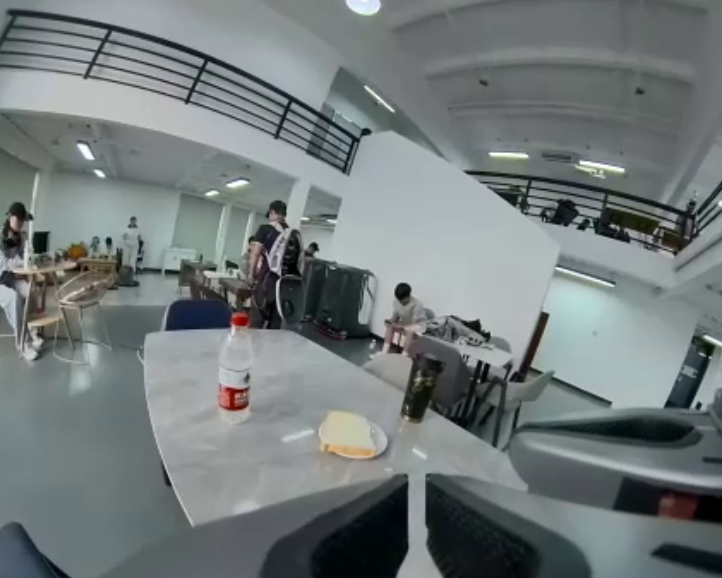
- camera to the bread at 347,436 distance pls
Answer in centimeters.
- About 48.8 cm
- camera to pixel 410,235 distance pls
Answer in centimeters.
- About 375.5 cm
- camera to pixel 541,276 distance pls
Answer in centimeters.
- About 252.4 cm
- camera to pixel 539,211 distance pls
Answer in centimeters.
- About 454.1 cm
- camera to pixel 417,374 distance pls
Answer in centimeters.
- About 62.2 cm
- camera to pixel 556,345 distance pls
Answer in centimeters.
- About 413.8 cm
